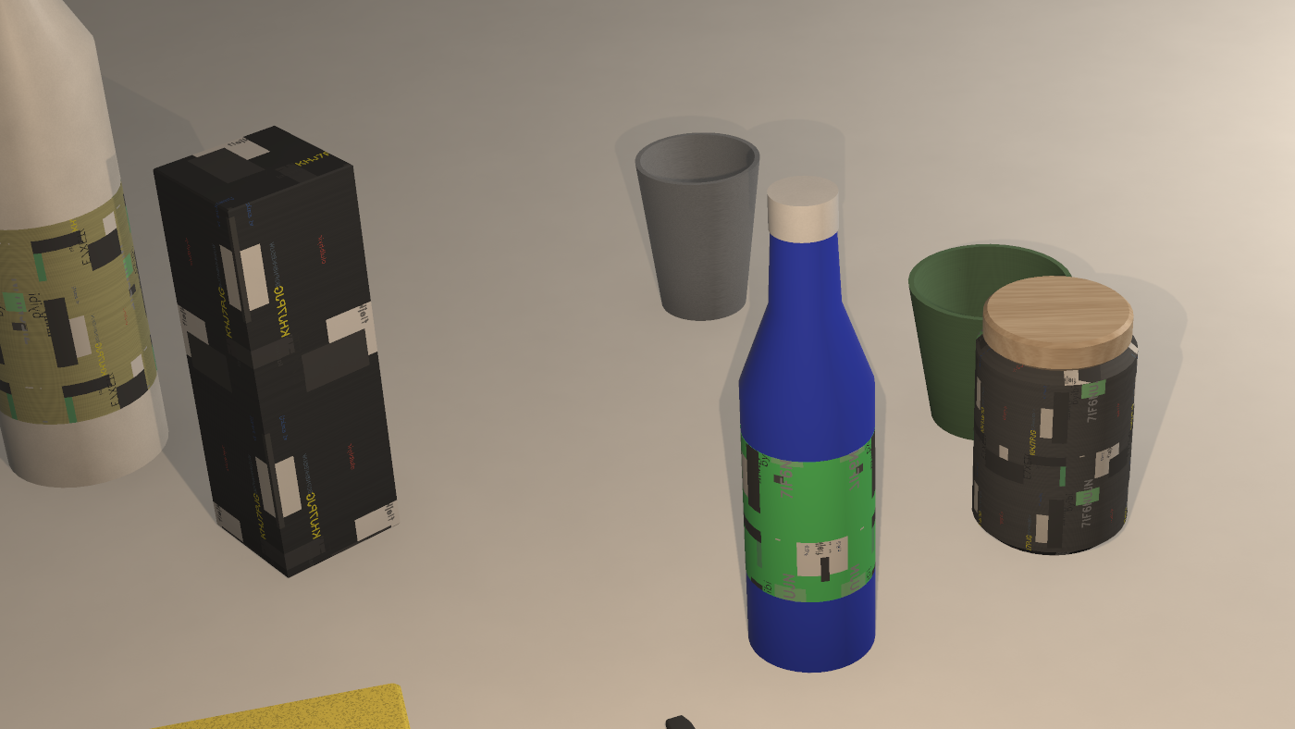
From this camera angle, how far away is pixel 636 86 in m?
1.628

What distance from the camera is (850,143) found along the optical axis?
4.986 ft

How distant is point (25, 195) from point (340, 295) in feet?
0.578

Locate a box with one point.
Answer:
(280, 345)

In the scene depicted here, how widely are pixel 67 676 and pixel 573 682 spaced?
241 millimetres

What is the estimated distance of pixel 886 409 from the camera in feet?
3.981

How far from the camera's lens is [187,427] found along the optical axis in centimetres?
123.6

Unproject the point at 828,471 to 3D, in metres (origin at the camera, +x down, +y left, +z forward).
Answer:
(0.047, -0.079, 0.962)

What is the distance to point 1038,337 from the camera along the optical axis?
103.1cm

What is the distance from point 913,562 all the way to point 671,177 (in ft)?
1.102

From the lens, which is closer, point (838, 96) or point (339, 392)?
point (339, 392)

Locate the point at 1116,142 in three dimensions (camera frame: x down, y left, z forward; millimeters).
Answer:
(-150, -318, 1498)

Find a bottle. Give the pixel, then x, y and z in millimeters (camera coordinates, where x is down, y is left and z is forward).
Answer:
(807, 449), at (37, -70, 955)

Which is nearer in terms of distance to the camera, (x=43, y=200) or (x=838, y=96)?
(x=43, y=200)

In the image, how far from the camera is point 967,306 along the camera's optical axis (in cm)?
121.1

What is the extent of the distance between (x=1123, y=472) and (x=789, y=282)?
238mm

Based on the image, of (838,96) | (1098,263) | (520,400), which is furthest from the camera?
(838,96)

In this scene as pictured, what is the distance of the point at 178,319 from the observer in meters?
1.349

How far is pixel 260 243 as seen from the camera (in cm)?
101.9
